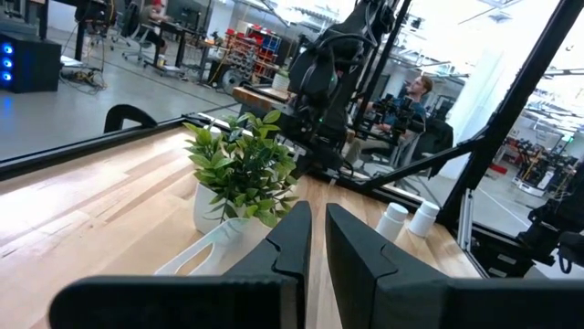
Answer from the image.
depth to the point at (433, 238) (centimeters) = 64.7
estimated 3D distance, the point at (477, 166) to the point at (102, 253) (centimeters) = 75.9
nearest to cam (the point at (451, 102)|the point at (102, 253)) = point at (102, 253)
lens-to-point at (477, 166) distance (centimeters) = 70.4
